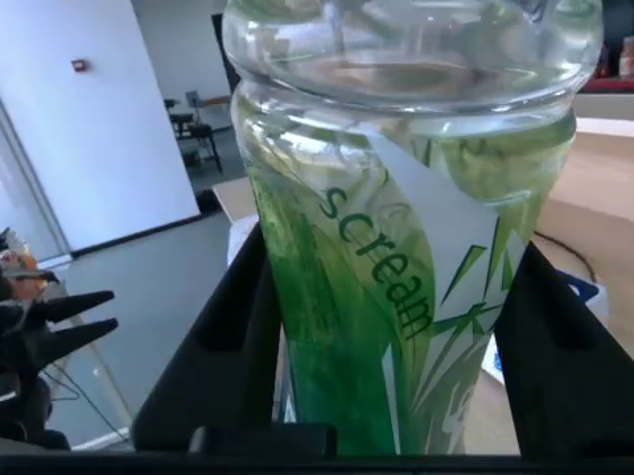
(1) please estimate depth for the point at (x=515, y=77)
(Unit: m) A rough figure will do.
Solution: The camera is 0.07 metres from the point at (x=515, y=77).
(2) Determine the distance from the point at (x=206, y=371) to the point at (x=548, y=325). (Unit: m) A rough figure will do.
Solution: I'd say 0.07 metres.
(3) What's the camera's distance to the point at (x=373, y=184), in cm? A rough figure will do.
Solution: Approximately 7 centimetres.
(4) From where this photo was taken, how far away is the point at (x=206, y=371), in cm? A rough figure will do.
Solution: I'd estimate 8 centimetres.
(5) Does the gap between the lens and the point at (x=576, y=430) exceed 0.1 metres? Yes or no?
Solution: no
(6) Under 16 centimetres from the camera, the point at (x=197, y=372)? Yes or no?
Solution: yes
